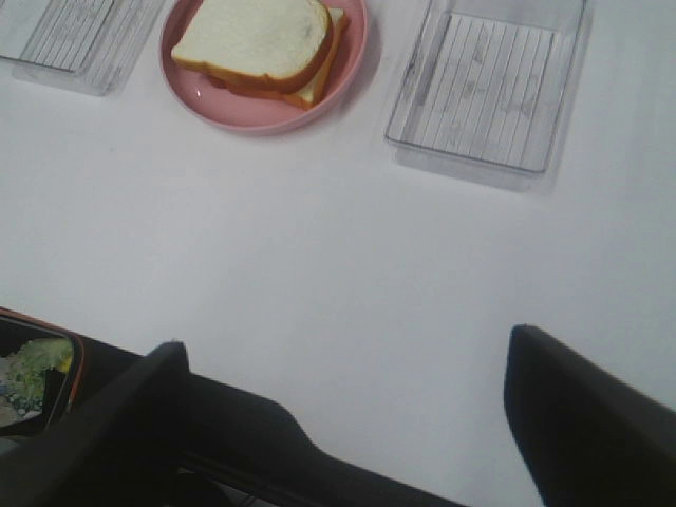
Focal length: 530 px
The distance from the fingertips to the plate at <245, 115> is 421 millimetres.
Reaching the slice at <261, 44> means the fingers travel 59 millimetres left, 61 millimetres up and 400 millimetres forward.
